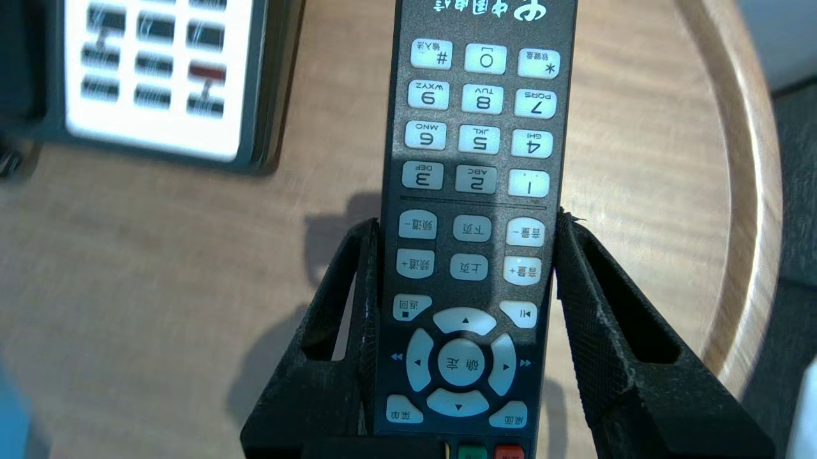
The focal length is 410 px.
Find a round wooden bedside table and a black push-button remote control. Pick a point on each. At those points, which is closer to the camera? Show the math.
Round wooden bedside table: at (741, 166), depth ≈ 18.1 cm
Black push-button remote control: at (475, 139), depth ≈ 10.8 cm
Depths: 10.8 < 18.1
Closer: black push-button remote control
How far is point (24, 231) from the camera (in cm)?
20.6
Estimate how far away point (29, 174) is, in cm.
20.5
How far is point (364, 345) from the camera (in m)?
0.082
